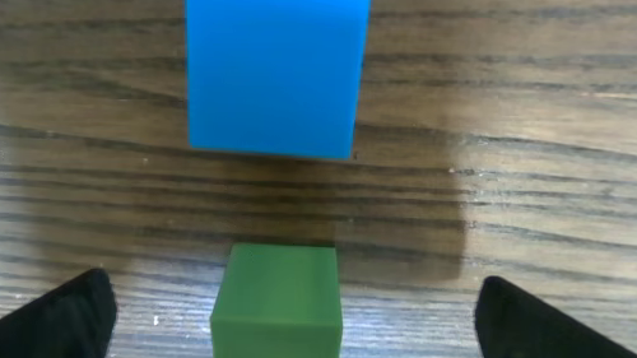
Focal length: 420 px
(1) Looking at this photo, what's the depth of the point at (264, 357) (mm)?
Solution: Somewhere near 84 millimetres.
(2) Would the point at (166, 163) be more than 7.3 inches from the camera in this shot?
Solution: No
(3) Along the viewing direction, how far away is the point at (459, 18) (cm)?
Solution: Depth: 8.5 centimetres.
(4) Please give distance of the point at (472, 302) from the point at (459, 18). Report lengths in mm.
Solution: Best guess: 72 millimetres.
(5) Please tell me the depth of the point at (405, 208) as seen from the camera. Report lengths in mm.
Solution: The point at (405, 208) sits about 101 millimetres away.
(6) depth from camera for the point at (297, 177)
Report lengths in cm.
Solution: It's about 9.7 centimetres away.
